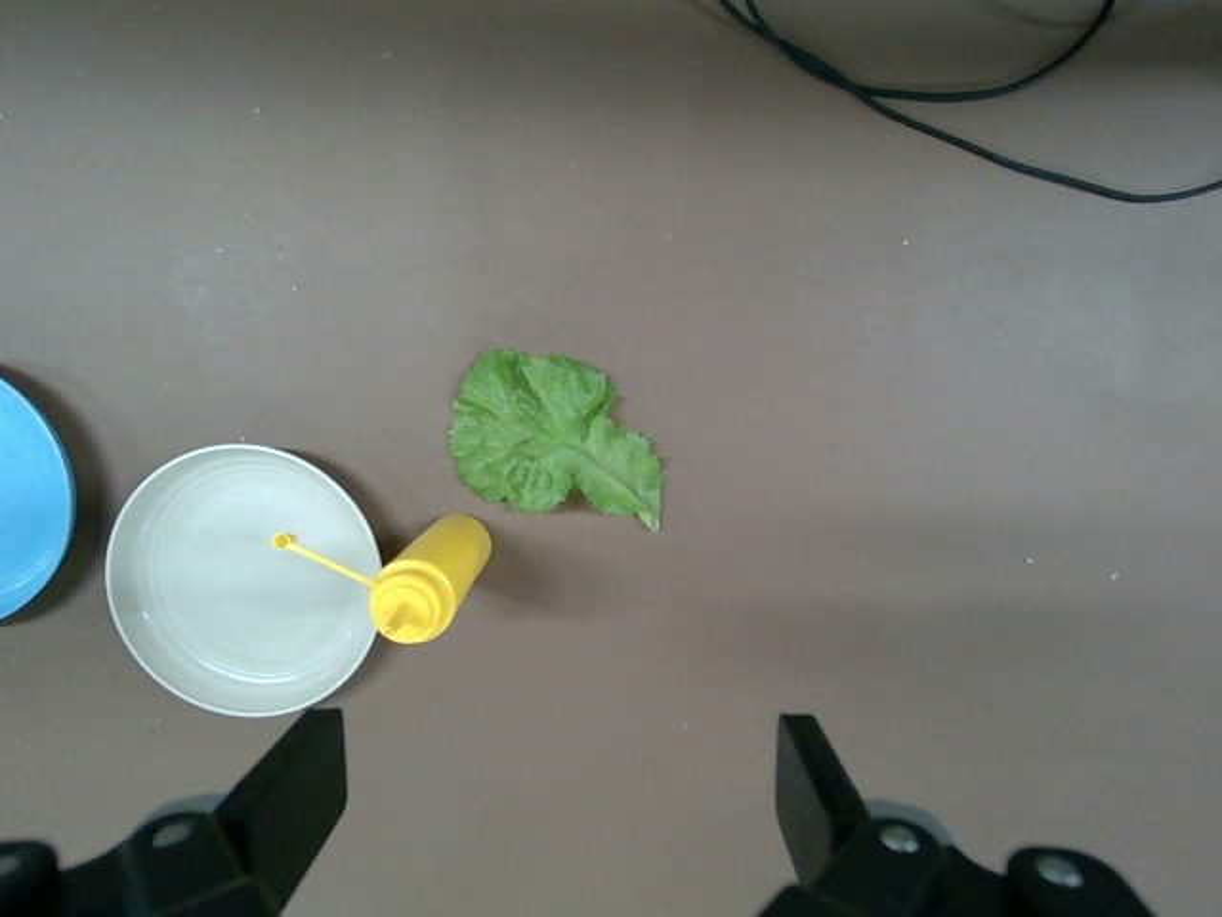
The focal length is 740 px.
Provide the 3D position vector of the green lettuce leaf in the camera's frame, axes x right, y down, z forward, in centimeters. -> (-5.5, -1.7, 52.8)
